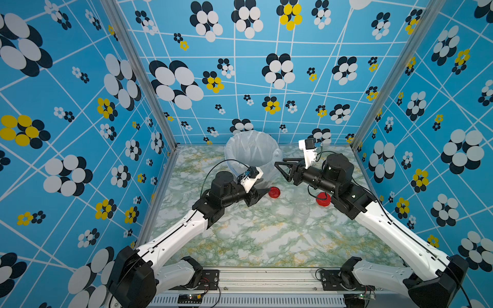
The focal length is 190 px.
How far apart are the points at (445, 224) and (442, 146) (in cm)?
27.9
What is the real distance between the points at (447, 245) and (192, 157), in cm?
121.7
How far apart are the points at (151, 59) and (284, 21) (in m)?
0.608
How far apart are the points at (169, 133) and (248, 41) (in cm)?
70.4
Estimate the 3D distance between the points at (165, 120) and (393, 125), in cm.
122.3
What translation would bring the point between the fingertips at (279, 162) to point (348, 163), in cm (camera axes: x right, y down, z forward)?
15.9, 0.3, -16.5
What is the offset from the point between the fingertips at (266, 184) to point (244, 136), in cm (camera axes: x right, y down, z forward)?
-9.3, -20.9, 18.0
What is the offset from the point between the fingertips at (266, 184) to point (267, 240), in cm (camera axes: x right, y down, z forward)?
1.7, 26.8, 12.1
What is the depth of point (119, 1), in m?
0.695
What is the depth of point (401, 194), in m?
0.885
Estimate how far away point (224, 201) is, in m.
0.622
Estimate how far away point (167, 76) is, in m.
0.923
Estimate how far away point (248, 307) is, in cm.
70.5
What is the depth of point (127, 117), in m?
0.837
